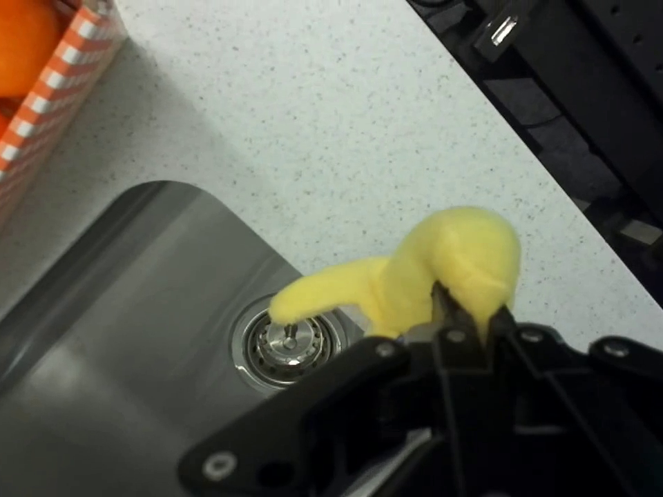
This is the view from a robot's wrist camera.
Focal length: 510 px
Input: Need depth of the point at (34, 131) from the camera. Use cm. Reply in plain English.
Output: The camera is separated from the point at (34, 131) by 20.2 centimeters.
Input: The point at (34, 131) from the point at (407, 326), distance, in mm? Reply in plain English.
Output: The straight-line distance between the point at (34, 131) and the point at (407, 326) is 159 millimeters.
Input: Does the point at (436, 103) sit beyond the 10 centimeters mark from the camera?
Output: Yep
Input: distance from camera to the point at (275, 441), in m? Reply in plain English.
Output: In this image, the depth of the point at (275, 441) is roughly 0.092 meters.
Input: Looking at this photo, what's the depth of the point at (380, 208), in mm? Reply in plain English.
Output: The point at (380, 208) appears at a camera distance of 302 millimeters.
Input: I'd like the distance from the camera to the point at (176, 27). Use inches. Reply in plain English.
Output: Looking through the camera, the point at (176, 27) is about 10.7 inches away.
